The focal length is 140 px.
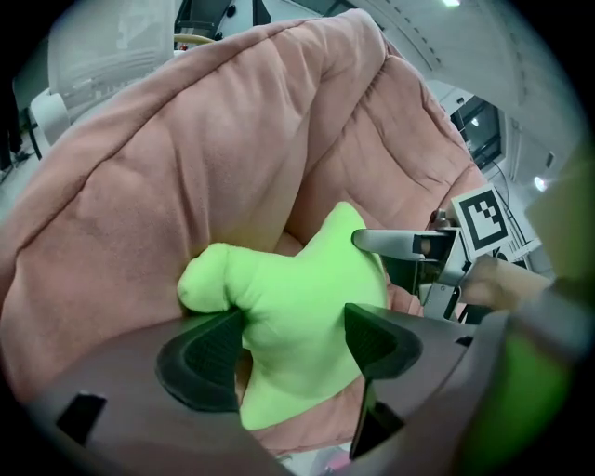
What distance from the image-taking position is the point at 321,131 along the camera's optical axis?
0.177 m

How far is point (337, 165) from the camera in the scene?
24.0 cm

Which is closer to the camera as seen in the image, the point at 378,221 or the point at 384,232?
the point at 384,232

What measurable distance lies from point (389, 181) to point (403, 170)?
55mm

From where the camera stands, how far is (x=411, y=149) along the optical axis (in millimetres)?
225

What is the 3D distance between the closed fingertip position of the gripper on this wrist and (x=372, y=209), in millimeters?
282

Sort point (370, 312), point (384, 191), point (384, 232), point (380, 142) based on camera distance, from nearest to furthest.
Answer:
point (370, 312) → point (384, 232) → point (380, 142) → point (384, 191)

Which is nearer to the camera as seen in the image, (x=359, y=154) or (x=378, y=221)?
(x=359, y=154)

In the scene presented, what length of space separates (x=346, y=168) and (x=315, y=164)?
2.49 inches

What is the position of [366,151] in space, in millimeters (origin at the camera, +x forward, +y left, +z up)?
(233, -143, 176)

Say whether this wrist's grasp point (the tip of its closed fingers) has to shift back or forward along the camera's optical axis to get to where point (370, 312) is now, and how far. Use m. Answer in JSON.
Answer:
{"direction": "back", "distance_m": 0.044}

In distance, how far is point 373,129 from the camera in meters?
0.214

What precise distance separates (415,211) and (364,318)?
36.7cm

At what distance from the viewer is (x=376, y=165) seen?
9.80 inches

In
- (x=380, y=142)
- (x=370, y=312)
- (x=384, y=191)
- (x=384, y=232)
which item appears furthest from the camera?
(x=384, y=191)

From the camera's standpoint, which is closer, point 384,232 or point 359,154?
point 384,232

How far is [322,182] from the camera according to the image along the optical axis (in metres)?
0.254

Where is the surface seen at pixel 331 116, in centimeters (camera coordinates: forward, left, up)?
(16.5, -5.4, 18.2)

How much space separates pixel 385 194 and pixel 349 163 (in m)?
0.119

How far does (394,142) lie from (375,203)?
0.142 meters

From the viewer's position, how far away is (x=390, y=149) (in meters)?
0.236

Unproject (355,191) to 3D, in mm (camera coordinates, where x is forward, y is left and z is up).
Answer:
(276, -130, 101)

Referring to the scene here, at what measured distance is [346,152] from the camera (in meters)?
0.230

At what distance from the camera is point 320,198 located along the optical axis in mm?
271

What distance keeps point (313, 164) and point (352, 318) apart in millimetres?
239

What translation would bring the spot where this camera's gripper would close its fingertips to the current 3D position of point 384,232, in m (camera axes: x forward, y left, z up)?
(0.032, -0.093, 0.061)
